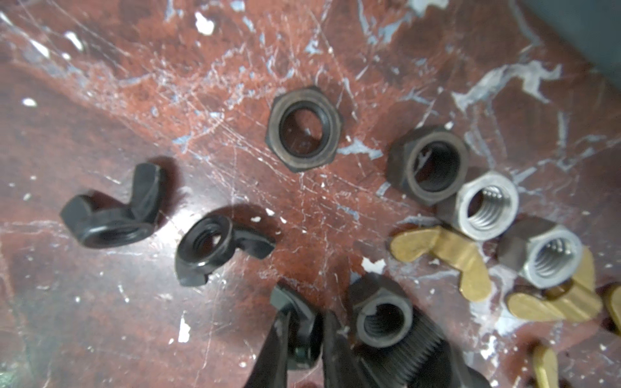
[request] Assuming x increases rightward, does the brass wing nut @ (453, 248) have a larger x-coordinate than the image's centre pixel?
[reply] yes
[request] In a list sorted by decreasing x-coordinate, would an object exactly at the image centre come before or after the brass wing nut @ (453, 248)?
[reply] after
